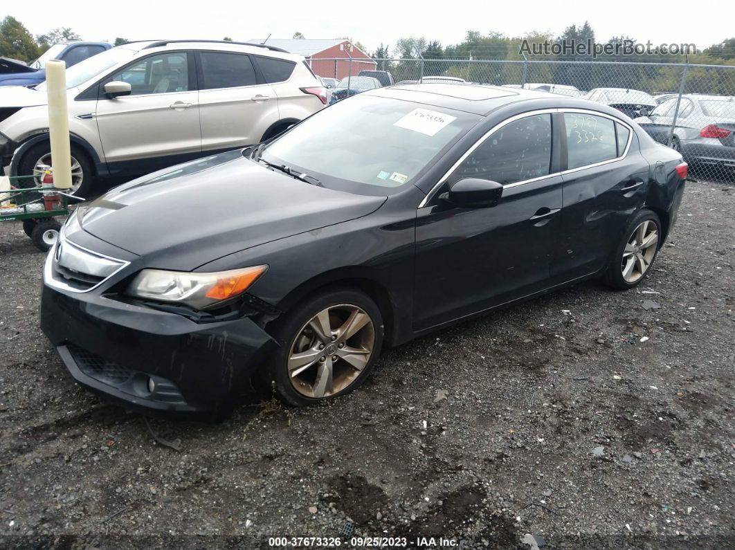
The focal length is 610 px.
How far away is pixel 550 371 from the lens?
12.9 feet

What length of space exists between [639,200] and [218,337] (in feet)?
11.8

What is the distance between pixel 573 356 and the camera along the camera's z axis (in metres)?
4.14

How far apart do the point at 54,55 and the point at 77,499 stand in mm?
13201

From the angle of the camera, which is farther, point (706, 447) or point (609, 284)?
point (609, 284)

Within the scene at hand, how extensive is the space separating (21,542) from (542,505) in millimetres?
2157

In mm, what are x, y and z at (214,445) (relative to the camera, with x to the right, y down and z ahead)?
(-747, 830, 2980)

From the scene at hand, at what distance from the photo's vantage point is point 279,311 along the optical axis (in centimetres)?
296

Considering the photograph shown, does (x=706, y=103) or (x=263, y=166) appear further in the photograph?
(x=706, y=103)

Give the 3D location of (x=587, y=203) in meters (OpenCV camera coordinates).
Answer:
(1.57, -0.51, 4.35)

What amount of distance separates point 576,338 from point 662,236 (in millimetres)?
1645

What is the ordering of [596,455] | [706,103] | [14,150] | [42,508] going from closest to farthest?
[42,508]
[596,455]
[14,150]
[706,103]

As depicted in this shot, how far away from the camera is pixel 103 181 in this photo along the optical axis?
779cm

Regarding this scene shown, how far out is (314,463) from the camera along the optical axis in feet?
9.55

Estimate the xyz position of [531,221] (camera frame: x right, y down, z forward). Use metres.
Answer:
(1.07, -0.35, 3.98)

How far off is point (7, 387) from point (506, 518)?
8.77 feet

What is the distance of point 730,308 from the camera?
16.8ft

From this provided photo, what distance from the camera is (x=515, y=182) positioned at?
3.93 m

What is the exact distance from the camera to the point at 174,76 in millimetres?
7363

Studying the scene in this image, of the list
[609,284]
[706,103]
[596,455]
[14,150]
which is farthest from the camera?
[706,103]

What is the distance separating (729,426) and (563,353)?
107 cm

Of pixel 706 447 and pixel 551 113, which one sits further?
pixel 551 113

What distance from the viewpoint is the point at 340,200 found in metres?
3.37
